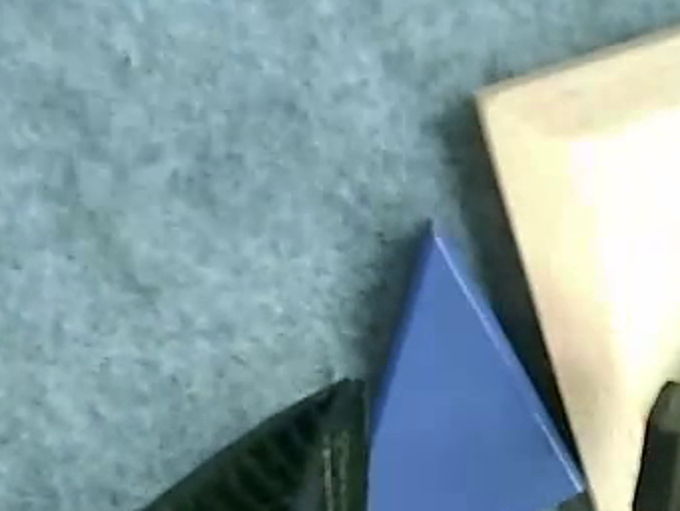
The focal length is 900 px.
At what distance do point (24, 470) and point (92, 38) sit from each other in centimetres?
6.6

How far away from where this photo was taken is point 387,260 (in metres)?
0.132

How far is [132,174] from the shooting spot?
130mm

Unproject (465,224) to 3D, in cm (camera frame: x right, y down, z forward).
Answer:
(1.8, -0.5, 13.1)

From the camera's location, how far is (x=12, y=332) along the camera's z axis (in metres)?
0.137

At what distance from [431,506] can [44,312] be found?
0.064 m

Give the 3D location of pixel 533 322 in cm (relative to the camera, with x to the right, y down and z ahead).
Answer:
(2.9, 1.0, 13.5)

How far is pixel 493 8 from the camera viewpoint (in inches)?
4.78

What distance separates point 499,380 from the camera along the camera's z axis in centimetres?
12.9

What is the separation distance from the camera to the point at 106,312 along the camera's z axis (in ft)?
0.446

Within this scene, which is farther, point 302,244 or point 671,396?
point 302,244

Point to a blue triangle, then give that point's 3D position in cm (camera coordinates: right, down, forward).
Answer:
[443,428], at (1.5, 2.5, 13.1)

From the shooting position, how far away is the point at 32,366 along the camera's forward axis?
13.9 cm

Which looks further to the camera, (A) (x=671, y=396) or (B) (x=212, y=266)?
(B) (x=212, y=266)

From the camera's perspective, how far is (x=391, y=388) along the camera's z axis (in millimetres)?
130

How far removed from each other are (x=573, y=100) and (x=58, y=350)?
3.26 inches

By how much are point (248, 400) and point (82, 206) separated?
0.123 ft

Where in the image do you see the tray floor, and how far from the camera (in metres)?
(673, 218), 0.125 metres
